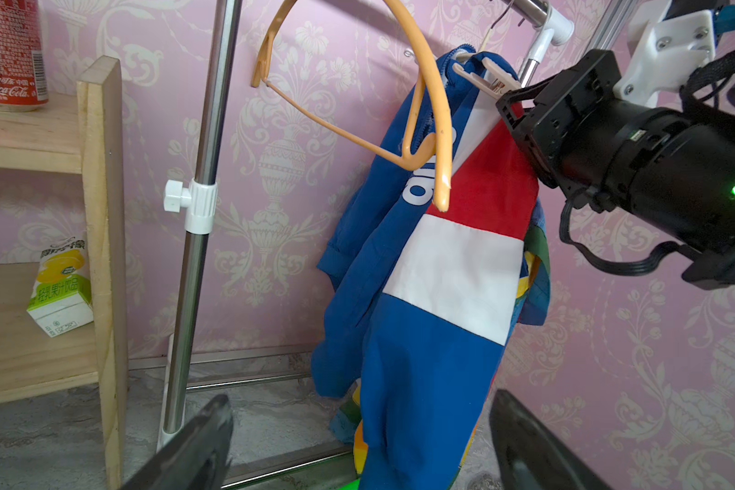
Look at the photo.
**Should the TCP slide left or right to align with the blue-red-white jacket at <440, 295>?**
Right

